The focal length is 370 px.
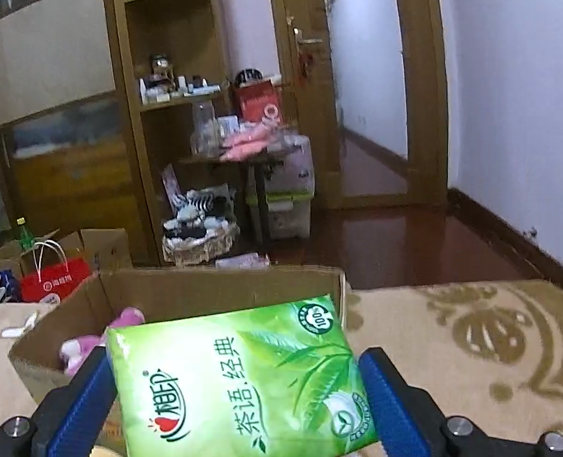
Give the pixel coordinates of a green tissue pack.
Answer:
(240,394)

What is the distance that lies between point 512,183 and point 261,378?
1.74 meters

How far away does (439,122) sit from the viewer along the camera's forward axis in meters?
1.89

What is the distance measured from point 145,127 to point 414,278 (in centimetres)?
117.9

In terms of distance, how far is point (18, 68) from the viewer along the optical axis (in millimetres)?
1116

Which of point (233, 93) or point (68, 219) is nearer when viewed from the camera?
point (68, 219)

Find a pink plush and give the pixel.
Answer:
(88, 343)

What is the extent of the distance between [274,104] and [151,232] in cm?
81.8

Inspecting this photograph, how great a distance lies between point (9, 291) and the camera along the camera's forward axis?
87.7 centimetres

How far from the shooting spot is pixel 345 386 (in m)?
0.10

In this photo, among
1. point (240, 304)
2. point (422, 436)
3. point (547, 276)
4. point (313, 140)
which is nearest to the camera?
point (422, 436)

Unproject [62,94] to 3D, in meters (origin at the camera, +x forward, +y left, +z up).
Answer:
(1.182, 0.830, 0.544)

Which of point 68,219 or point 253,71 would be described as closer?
point 68,219

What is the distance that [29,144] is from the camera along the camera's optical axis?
1.32 m

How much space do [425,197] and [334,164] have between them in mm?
583

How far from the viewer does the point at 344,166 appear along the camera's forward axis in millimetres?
2048

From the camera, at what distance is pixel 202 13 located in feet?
4.36

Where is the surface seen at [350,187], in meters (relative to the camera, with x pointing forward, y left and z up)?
(2.092, -0.400, 0.236)

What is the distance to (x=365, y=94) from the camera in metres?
1.89
